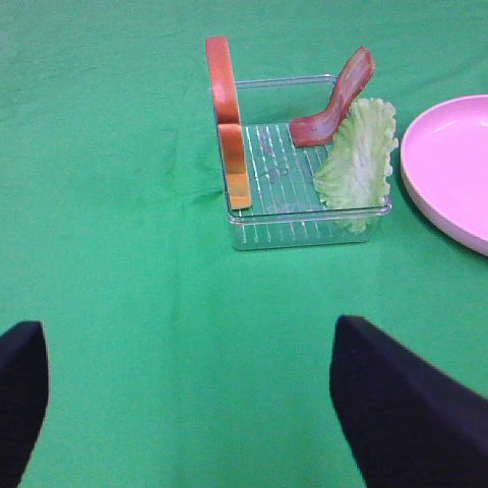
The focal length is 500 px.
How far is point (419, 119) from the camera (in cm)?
50.3
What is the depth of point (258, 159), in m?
0.521
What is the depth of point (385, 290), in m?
0.412
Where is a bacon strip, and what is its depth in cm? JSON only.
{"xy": [333, 102], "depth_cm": 51.4}
